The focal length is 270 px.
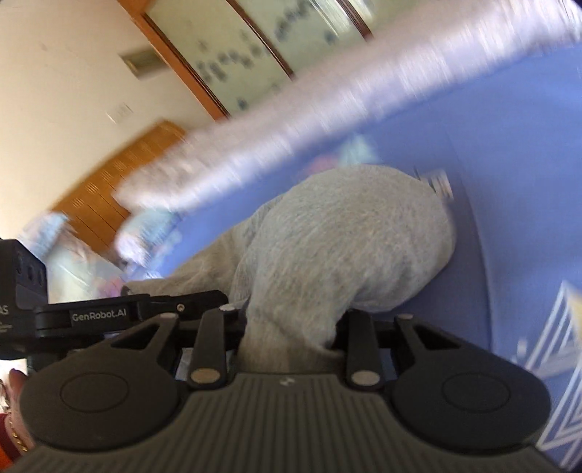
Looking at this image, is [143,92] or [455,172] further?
[143,92]

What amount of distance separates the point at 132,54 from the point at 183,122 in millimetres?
764

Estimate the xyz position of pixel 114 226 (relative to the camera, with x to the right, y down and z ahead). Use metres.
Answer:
(-0.825, -0.018, 1.107)

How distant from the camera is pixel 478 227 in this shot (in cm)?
17.1

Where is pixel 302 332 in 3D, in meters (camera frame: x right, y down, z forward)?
(0.005, 0.031, 0.079)

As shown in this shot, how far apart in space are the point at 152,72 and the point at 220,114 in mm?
694

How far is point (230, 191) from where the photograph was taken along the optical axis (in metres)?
0.699

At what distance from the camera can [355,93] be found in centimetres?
49.3

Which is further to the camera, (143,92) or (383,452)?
(143,92)

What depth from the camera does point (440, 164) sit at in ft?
0.832

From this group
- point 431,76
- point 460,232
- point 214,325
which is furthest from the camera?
point 431,76

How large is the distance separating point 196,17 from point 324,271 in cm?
231.5

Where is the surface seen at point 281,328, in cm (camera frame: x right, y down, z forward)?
(-0.2, 3.1, 8.1)

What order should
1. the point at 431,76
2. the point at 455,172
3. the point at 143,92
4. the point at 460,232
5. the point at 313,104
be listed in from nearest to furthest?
the point at 460,232
the point at 455,172
the point at 431,76
the point at 313,104
the point at 143,92

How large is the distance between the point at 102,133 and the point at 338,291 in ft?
5.678

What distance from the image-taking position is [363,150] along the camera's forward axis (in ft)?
1.303

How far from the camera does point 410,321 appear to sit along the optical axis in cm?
8.1

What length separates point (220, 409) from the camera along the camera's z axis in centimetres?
4.5

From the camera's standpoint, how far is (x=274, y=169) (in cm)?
60.7

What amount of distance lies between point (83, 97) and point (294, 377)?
1.897 metres

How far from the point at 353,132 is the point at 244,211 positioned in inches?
10.25

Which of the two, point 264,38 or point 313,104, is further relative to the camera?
point 264,38

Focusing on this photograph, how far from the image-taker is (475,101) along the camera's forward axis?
287 mm
